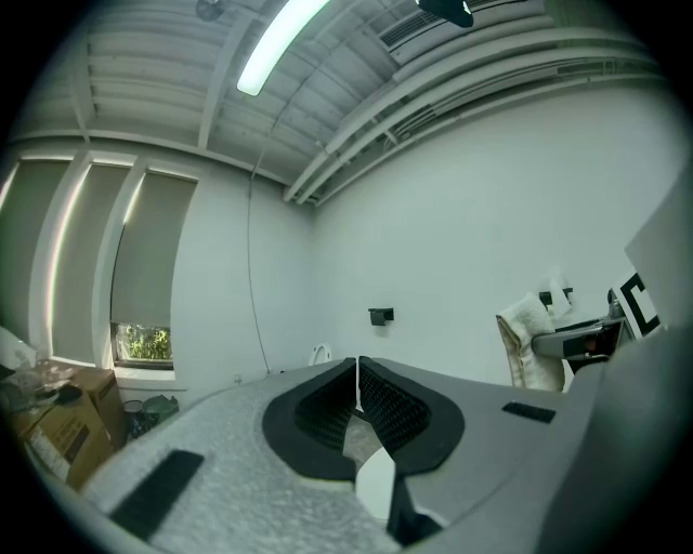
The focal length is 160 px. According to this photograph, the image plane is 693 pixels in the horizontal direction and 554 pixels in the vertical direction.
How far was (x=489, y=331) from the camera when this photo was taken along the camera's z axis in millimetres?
757

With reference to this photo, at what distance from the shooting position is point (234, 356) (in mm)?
1324

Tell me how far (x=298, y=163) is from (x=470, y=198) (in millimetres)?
1907

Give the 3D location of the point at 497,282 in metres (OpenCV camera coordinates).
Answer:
(0.845, 0.035, 0.758)

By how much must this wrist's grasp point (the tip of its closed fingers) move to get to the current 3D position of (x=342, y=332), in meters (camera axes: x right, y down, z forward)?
(-0.094, 0.508, 1.477)

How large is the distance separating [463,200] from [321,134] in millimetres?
1534

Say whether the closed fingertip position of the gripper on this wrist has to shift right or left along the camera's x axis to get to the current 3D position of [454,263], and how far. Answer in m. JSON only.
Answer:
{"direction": "right", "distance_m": 0.656}

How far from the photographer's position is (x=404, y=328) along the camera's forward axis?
115.2 centimetres

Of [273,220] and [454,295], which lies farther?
[273,220]

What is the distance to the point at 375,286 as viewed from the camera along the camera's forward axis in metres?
1.376

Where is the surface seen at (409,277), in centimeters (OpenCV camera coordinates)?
(43.1, 0.4, 116.3)

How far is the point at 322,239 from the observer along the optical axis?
78.24 inches

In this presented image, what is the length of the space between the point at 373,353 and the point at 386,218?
1.174 meters

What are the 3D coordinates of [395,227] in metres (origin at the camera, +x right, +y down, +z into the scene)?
(0.365, -0.405, 1.283)

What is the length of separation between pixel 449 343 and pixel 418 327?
0.785 feet

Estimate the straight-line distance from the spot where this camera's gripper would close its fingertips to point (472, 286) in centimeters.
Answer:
104.6

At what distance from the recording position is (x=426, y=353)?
1.015m

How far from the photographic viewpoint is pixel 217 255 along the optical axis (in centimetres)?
135.6

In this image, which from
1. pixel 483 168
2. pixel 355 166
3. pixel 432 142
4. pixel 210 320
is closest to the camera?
pixel 483 168

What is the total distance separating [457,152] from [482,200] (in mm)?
472

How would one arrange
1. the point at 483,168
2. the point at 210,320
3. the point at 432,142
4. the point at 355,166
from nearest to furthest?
the point at 483,168
the point at 432,142
the point at 210,320
the point at 355,166

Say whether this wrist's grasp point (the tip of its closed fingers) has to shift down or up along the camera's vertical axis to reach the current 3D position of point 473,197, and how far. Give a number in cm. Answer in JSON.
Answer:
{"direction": "up", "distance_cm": 58.1}

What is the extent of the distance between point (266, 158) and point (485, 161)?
7.139 feet

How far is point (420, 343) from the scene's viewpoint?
105.3 centimetres

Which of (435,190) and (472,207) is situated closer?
(472,207)

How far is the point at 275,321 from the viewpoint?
65.61 inches

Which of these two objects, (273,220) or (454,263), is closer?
(454,263)
